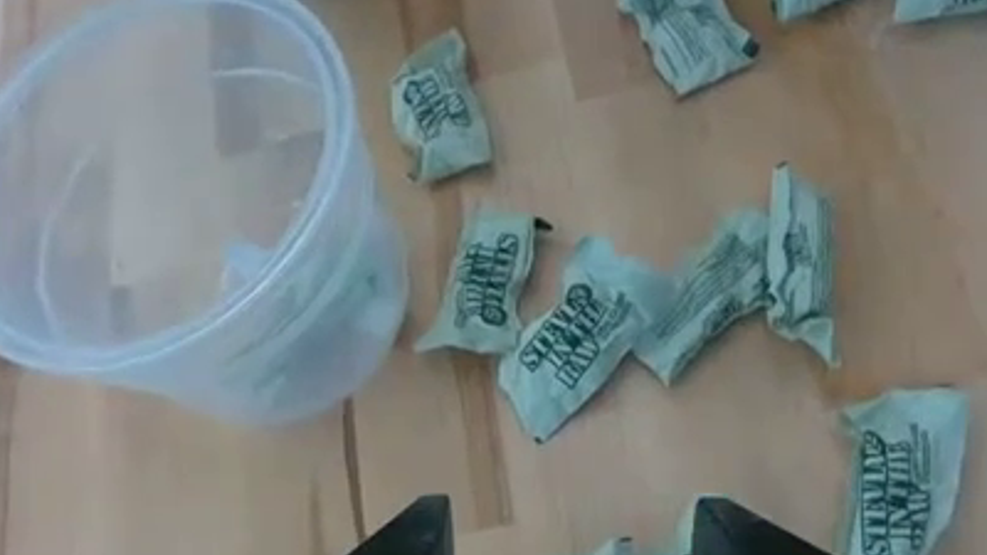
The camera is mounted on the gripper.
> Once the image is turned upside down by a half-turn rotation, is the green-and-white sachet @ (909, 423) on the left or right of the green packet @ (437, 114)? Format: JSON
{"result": "left"}
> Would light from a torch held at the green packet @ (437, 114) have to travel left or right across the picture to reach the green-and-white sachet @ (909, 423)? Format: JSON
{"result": "right"}
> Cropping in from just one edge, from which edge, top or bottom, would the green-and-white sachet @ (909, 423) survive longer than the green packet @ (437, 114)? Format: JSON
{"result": "top"}
